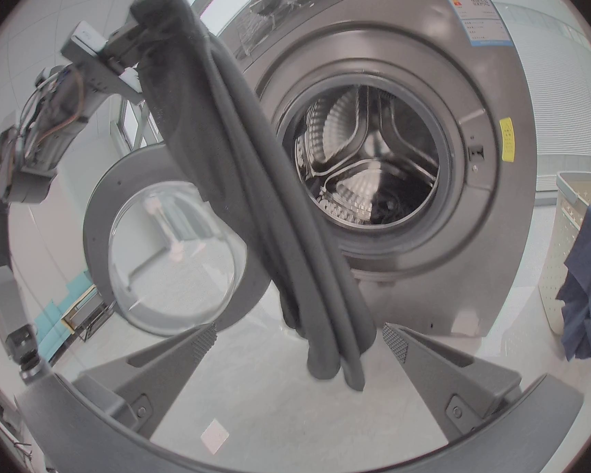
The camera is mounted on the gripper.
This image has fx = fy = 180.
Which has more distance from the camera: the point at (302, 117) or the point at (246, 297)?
point at (246, 297)
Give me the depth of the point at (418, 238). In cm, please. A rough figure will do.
27
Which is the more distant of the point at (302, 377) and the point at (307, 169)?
point at (307, 169)
